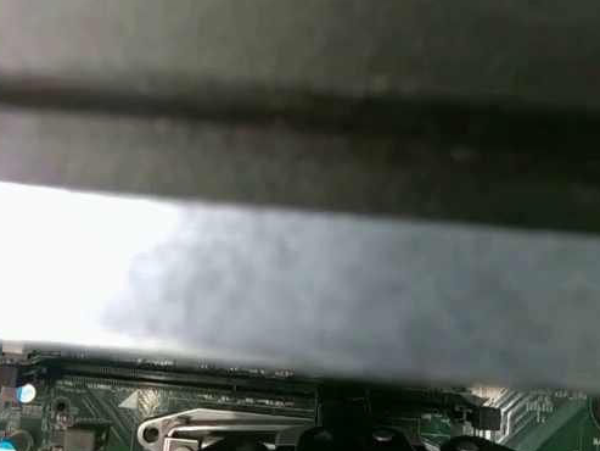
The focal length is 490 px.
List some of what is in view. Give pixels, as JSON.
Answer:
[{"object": "case wall", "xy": [314, 262]}]

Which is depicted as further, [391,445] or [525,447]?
[525,447]

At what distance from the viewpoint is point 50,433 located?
0.17 meters

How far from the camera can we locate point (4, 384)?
0.513ft

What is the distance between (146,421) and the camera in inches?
6.44

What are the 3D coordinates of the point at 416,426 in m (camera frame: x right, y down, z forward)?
(0.039, 0.067, 0.162)

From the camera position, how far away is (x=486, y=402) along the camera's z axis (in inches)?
6.07

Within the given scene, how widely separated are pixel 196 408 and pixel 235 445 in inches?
2.70

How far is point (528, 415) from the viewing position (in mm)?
163

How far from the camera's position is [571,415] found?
163 mm

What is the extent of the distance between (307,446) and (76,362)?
0.10 metres

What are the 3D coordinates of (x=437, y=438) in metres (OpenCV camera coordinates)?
(0.046, 0.071, 0.161)

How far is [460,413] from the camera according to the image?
15.2cm

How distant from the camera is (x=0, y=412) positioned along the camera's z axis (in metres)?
0.17

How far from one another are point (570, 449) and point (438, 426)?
0.156 feet

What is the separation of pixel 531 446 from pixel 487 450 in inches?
3.21
